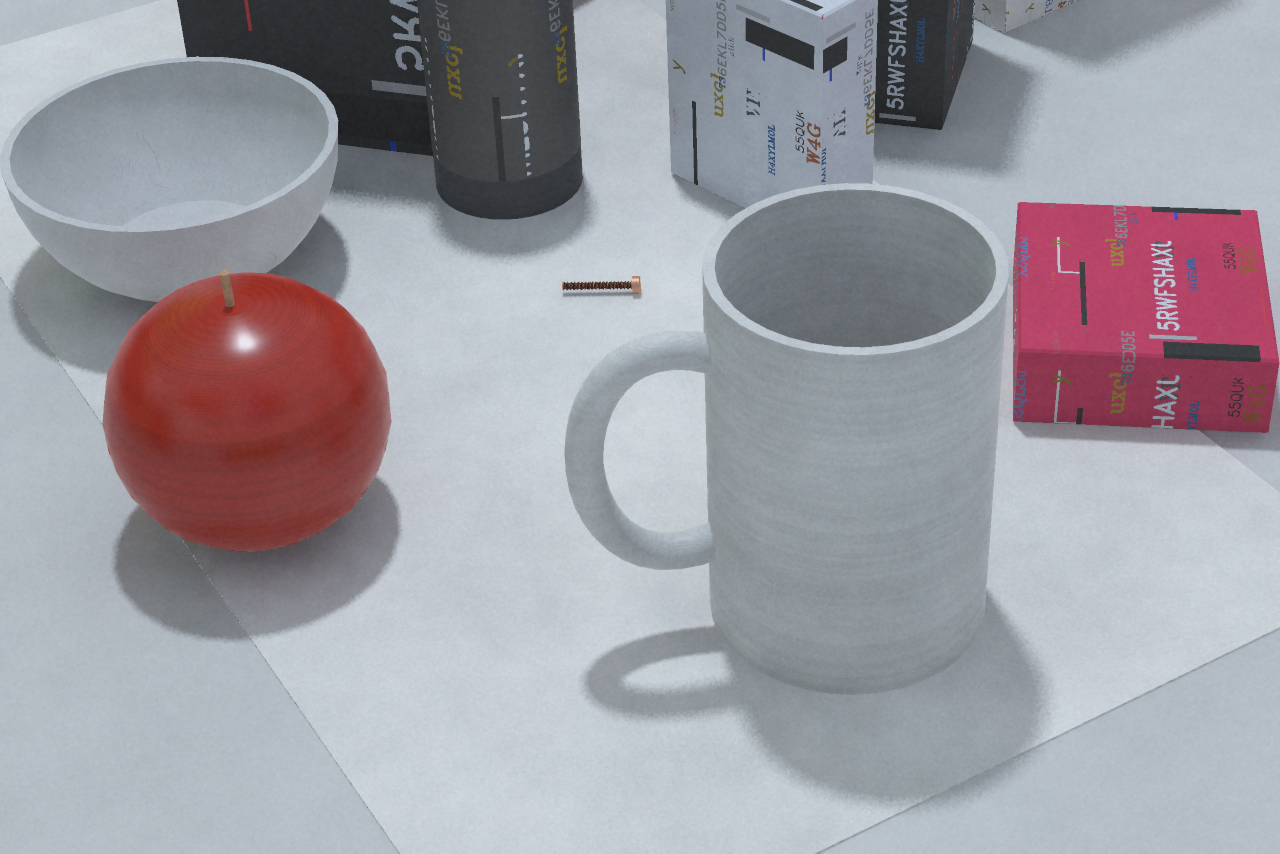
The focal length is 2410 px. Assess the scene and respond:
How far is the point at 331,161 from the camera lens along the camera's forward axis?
75.5 centimetres

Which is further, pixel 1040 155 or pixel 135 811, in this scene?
pixel 1040 155

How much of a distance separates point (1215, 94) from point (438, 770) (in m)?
0.41

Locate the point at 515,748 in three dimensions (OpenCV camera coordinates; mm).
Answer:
(-31, 81, 609)

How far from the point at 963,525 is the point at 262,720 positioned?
0.611 ft

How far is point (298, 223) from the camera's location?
0.75 metres

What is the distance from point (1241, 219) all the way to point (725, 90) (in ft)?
0.55

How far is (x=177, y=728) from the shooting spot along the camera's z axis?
61.9 centimetres

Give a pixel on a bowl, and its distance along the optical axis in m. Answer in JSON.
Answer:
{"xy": [173, 171], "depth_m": 0.810}

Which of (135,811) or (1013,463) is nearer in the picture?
(135,811)

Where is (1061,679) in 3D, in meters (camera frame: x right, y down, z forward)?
(0.109, 0.065, 0.621)

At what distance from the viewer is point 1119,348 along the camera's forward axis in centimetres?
68.9

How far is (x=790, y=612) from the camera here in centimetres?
60.8

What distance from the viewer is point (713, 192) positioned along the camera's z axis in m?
0.81

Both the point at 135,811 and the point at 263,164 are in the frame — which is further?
the point at 263,164

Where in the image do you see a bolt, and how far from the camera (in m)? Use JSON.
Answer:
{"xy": [606, 285], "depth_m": 0.764}

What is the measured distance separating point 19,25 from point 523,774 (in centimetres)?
45.3

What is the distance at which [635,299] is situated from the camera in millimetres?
763

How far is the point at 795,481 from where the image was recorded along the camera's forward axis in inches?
22.86
